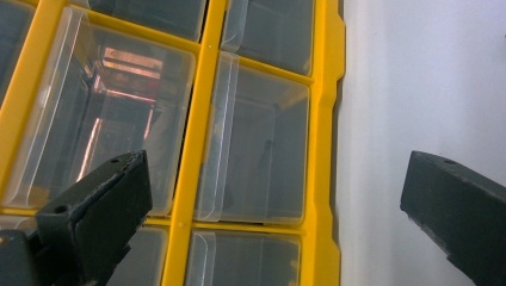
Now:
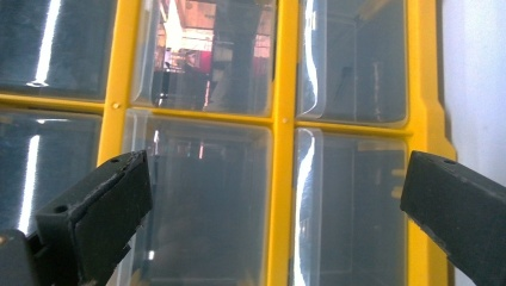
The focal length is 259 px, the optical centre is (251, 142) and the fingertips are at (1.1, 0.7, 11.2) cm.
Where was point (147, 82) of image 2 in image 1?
[26, 185]
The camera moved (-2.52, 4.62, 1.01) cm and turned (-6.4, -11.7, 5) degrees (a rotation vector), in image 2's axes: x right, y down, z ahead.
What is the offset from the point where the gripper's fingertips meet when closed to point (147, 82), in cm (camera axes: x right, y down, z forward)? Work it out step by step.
Same point in image 1: (26, 185)
Lens distortion: small
Without the rotation = (26, 185) rotated by (6.4, 11.7, -5) degrees = (111, 166)
Parallax in y = 166 − 82 = 84 px
Pixels from centre = 166 − 142 = 24 px
Depth = (focal length × move down − pixels from centre × move ahead) / parallax = (259 × 4.62 − 24 × 1.01) / 84 = (1196.58 − 24.24) / 84 = 1172.34 / 84 = 14.0 cm
Right of the camera = (x − centre x) × depth / focal length = (147 − 251) × 14.0 / 259 = -5.6 cm
Down from the camera = (y − centre y) × depth / focal length = (82 − 142) × 14.0 / 259 = -3.2 cm
Offset = (right, down, depth) − fingertips = (-5.6, -3.2, 14.0) − (1.1, 0.7, 11.2) = (-6.7, -3.9, 2.8) cm
Between the fingers? no
